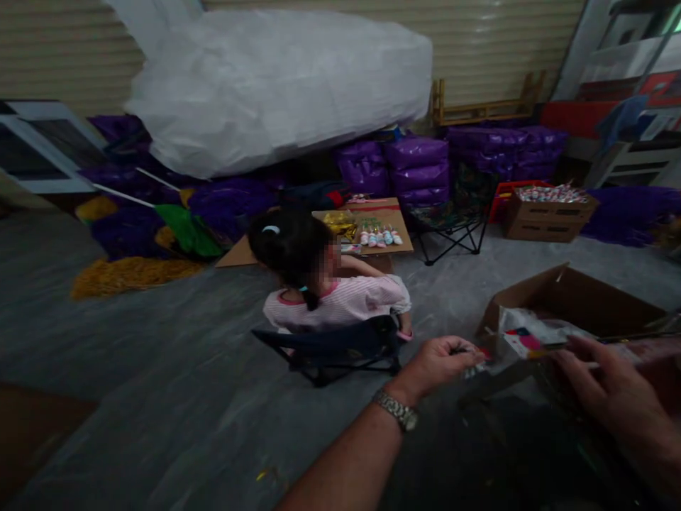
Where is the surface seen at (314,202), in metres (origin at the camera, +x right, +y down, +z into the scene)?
(-0.102, -0.307, 1.045)

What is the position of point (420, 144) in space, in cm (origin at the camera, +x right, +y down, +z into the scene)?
(49.1, -90.5, 131.5)

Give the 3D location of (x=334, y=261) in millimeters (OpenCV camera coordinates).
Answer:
(-7, 18, 547)

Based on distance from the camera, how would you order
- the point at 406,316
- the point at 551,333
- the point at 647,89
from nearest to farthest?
the point at 551,333 → the point at 406,316 → the point at 647,89

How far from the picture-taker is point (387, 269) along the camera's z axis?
0.89m

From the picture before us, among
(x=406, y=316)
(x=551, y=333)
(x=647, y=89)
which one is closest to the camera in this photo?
(x=551, y=333)

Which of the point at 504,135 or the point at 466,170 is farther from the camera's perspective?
the point at 504,135

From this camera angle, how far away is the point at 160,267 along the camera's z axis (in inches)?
68.79

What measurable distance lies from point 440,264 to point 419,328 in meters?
0.57

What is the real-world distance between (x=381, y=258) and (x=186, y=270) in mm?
1509

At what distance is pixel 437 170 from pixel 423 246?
24.54 inches

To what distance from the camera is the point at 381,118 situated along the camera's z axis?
4.747ft

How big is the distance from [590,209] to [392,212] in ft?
3.98

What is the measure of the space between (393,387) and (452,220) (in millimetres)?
1243

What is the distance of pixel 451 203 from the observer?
4.302ft

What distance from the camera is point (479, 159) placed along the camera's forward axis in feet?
4.89

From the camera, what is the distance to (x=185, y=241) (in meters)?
1.57

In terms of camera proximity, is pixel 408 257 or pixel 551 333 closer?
pixel 551 333

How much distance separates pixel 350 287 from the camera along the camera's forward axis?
53.7 centimetres

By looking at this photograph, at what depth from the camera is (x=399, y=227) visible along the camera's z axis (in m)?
0.93

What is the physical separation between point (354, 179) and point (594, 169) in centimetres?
178.1

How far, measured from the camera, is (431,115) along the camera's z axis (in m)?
2.22
